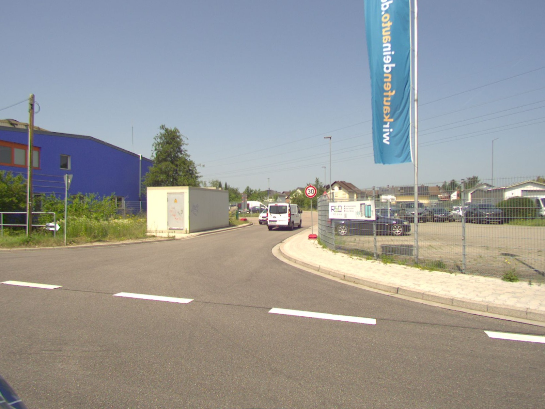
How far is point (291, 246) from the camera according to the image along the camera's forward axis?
15031mm

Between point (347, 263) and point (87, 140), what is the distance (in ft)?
90.8

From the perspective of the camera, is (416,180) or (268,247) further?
(268,247)

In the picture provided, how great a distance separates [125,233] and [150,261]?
27.8 feet

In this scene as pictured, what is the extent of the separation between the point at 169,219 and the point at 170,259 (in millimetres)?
10368

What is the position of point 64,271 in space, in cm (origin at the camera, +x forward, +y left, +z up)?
(880, 553, -172)

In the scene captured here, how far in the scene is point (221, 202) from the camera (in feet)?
85.9

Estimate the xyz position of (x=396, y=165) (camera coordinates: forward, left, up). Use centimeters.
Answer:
(930, -331, 102)

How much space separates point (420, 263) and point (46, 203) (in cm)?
2340

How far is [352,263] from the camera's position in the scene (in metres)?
9.89

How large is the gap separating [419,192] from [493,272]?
245 centimetres

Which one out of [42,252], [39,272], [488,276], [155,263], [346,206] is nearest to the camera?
[488,276]

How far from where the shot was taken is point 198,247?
15.3 metres

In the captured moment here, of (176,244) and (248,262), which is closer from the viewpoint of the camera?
(248,262)

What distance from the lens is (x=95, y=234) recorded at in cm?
1755

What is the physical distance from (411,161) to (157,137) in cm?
3023

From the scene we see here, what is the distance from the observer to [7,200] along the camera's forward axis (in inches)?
778

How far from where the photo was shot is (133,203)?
3533 centimetres

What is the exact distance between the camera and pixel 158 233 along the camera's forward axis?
21355 millimetres

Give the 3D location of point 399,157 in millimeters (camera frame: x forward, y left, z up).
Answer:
(9325, -3400, 1236)

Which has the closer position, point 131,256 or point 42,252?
point 131,256

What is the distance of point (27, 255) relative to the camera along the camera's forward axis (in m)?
12.6

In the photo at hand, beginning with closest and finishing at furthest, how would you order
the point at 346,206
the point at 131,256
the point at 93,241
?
the point at 346,206, the point at 131,256, the point at 93,241
